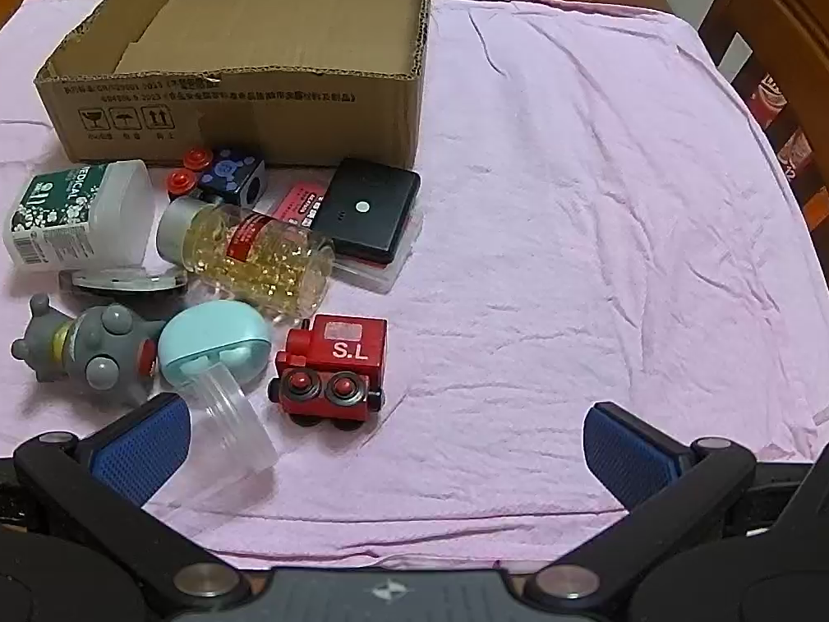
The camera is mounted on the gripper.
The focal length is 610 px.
To lose sight of the white medical bottle near 80,214 as quickly as possible by panning, which way should the camera go, right or left?
=> right
Sliding the pink cloth near 615,232 straight sideways out of the frame, which way is the longer trip, right or left?
=> left
Suppose the planner mirrors the frame horizontally. Which side, right or left, holds the teal egg-shaped case near 215,343?
=> right
